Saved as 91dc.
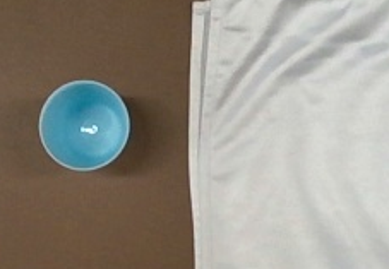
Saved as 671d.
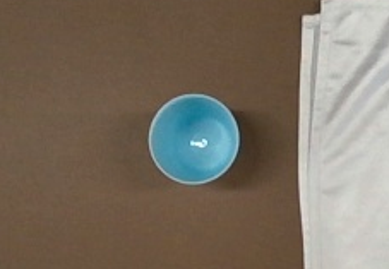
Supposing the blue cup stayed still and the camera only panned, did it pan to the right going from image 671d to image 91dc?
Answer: Yes.
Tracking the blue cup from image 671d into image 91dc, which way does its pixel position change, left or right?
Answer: Left.
